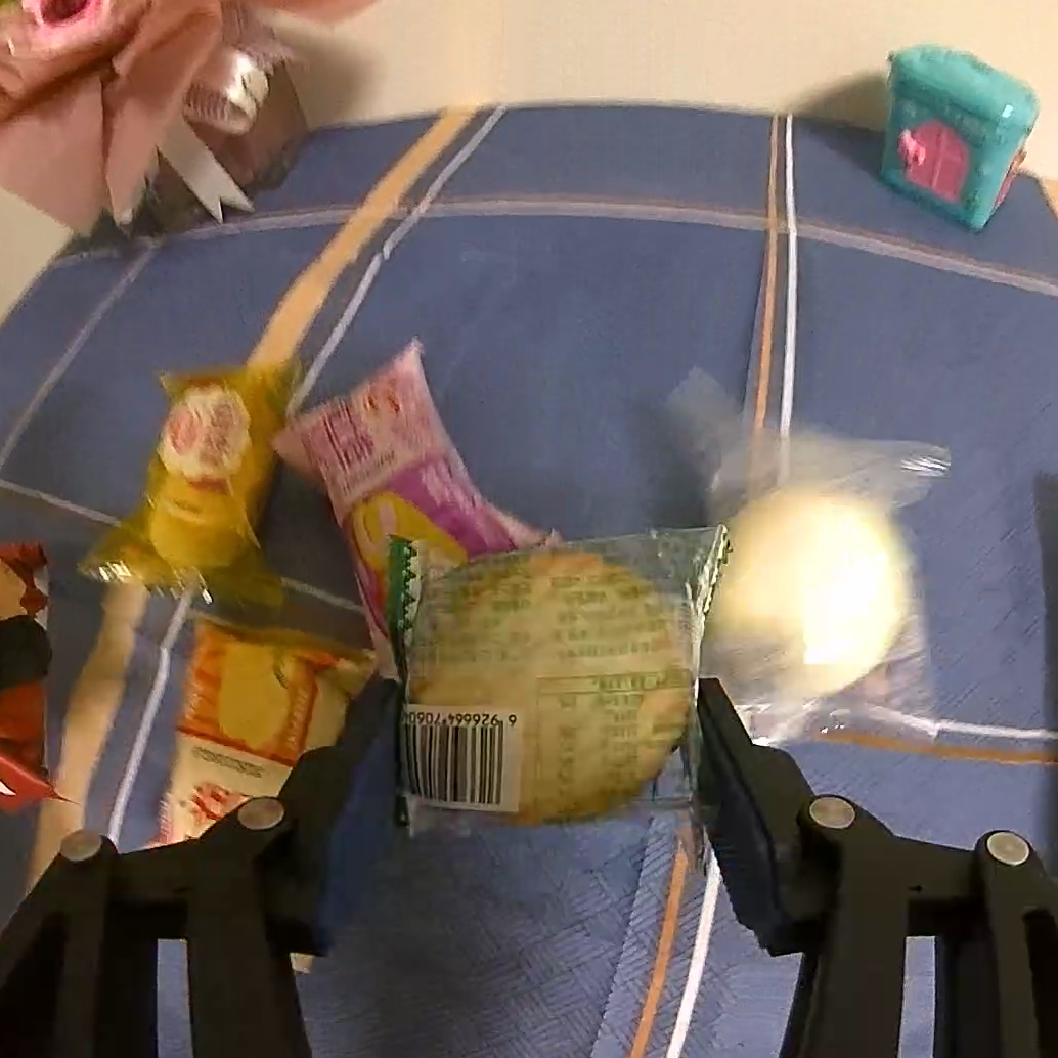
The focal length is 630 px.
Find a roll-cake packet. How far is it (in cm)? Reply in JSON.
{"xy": [385, 459], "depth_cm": 18.6}
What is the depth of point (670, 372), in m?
0.231
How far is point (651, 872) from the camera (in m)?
0.151
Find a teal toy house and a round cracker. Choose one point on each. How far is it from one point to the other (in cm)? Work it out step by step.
Teal toy house: at (959, 118), depth ≈ 21.1 cm
Round cracker: at (567, 640), depth ≈ 10.4 cm
Offset across the image ≈ 30.7 cm
Depth offset = 21.1 - 10.4 = 10.7 cm
Straight-line distance = √(offset across the image² + depth offset²) = √(30.7² + 10.7²) = 32.5 cm
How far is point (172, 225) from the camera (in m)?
0.390
